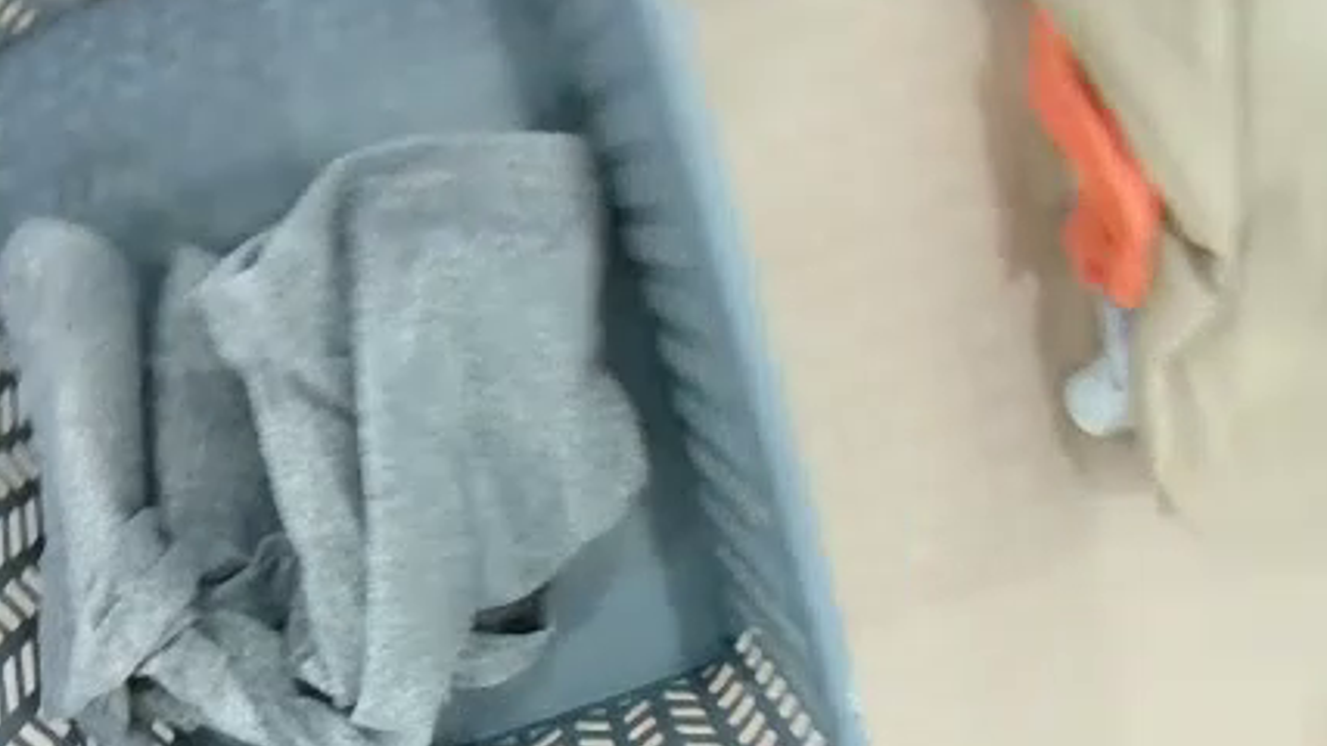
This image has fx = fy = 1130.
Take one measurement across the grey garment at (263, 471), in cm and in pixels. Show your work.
Actual size ≈ 17.4 cm
Edges: (46, 497), (635, 428)
Size in the image = √((635 − 46)² + (497 − 428)²) = 593 px
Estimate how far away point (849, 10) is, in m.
0.333
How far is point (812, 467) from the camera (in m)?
0.375
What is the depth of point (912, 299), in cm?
36.0
